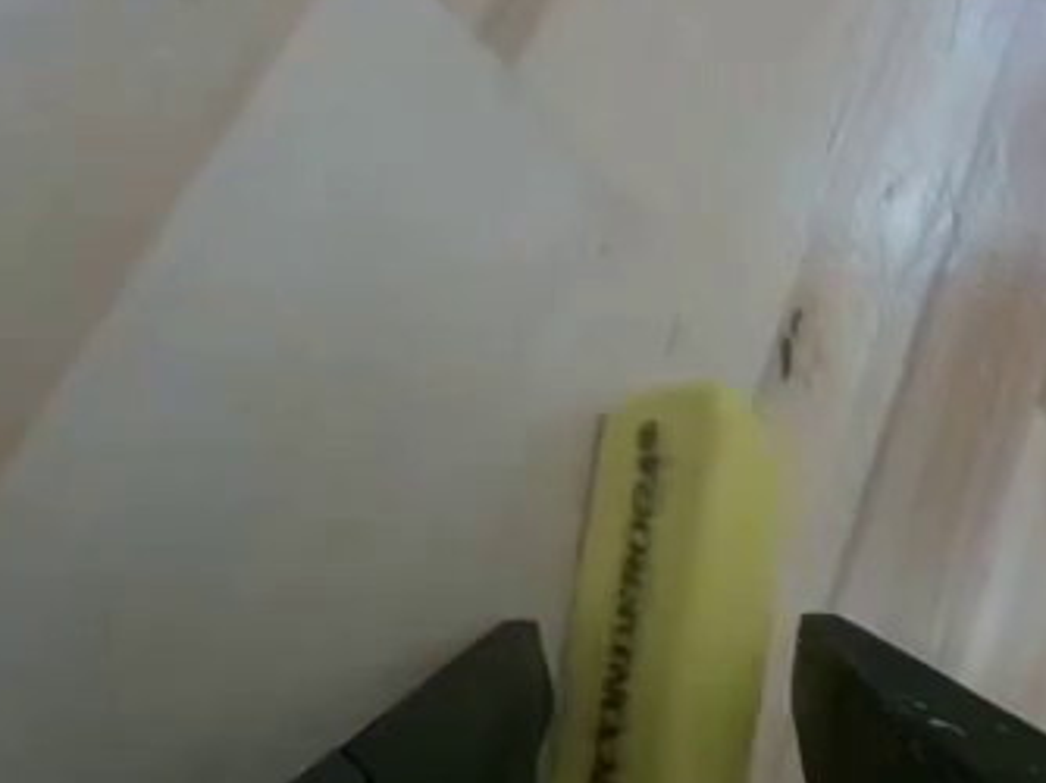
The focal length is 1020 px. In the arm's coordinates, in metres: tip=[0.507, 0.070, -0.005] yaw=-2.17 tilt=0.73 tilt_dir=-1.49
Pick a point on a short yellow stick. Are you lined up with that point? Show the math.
Short yellow stick: at (662, 668)
Spot straight below the gripper: (677, 662)
Error right in the image ≈ -0.004 m
Error up in the image ≈ -0.001 m
Image right, in the arm's axes = (cos(yaw), sin(yaw)) = (cos(-2.17), sin(-2.17)) = (-0.564, -0.826)
Image up, in the arm's axes = (-sin(yaw), cos(yaw)) = (0.826, -0.564)
Move = error right × image right + error up × image up = -0.004 × (-0.564, -0.826) + (-0.001) × (0.826, -0.564) = (0.001, 0.004) m
Goal = tip + move = (0.507, 0.070) + (0.001, 0.004) = (0.508, 0.074) m
Length of the move = √(0.001² + 0.004²) = 0.004 m
Lined up (within 0.02 m)? 0.004 < 0.02, so yes
